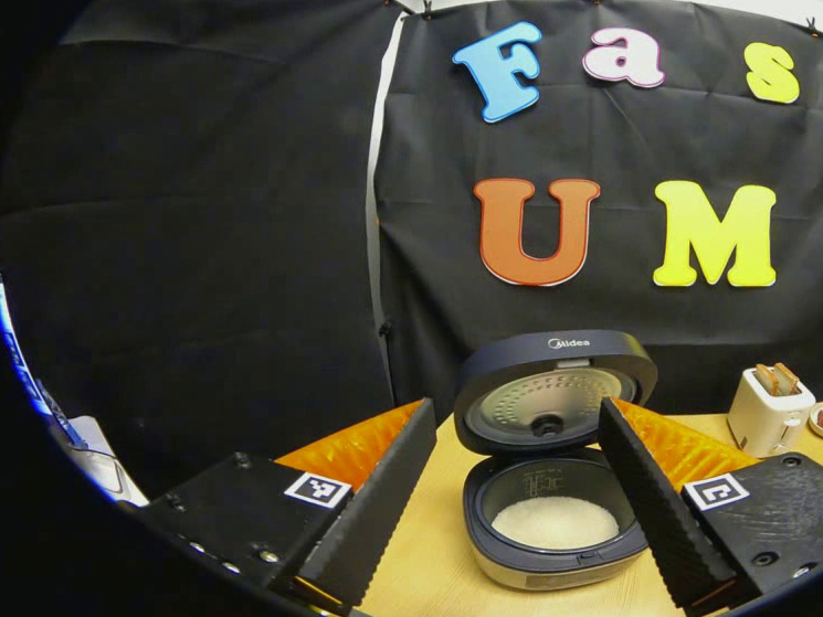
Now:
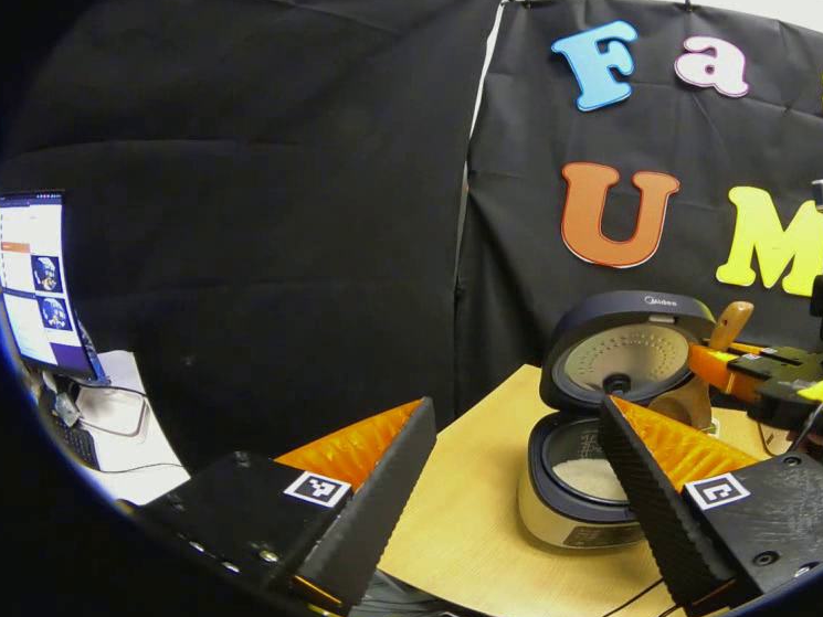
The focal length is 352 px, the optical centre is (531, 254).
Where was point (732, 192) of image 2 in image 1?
[659, 189]
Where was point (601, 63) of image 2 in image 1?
[505, 69]
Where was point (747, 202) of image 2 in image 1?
[676, 197]
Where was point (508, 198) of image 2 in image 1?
[421, 224]
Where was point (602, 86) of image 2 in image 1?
[508, 93]
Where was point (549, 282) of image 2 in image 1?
[476, 310]
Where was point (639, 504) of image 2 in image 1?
on the gripper
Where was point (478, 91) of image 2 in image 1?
[379, 114]
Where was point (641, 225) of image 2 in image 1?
[564, 237]
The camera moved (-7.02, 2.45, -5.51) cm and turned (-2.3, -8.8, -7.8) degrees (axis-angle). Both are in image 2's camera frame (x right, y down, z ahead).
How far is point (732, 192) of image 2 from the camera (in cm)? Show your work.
Same point in image 1: (659, 189)
Lens distortion: too large to triangulate
Depth by eye: about 81.1 cm
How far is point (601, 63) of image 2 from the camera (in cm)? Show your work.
Same point in image 1: (505, 69)
Lens distortion: too large to triangulate
Depth by eye: about 90.0 cm
